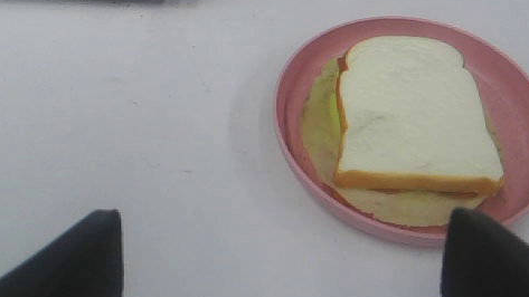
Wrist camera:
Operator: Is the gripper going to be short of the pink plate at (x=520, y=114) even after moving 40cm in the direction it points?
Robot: nope
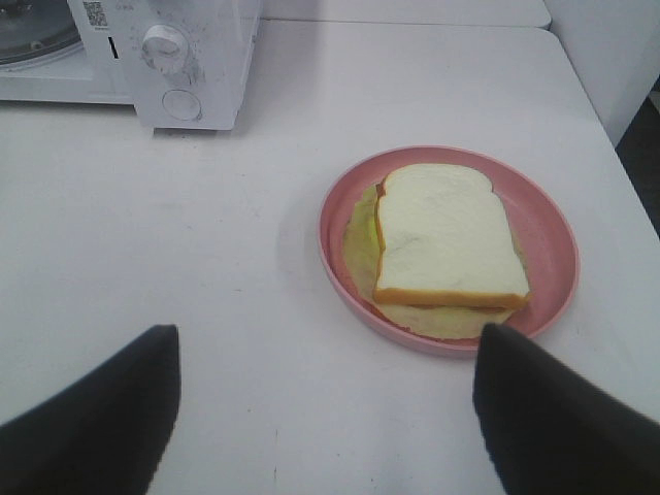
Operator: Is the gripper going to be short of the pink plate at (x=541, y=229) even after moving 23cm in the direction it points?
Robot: yep
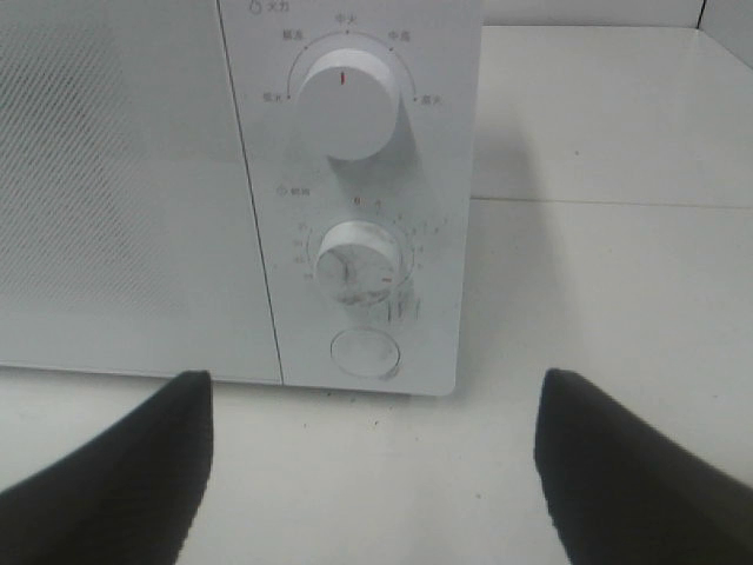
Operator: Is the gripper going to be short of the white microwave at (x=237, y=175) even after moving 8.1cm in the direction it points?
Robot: yep
